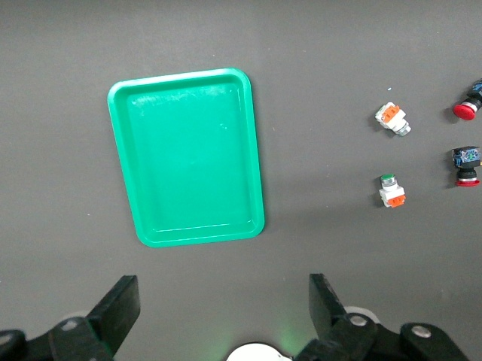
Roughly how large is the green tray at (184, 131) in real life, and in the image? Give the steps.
Actual size ≈ 32.9 cm
Edges: (177, 75), (197, 243)
Size in the image = √((197 - 177)² + (243 - 75)²) = 169 px
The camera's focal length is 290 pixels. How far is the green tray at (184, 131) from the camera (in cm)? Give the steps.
Distance from the camera = focal length · actual size / size in the image = 290 · 32.9 / 169 = 56.5 cm
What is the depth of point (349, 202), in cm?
60.9
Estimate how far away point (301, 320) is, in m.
0.68
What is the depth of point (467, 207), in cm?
61.2
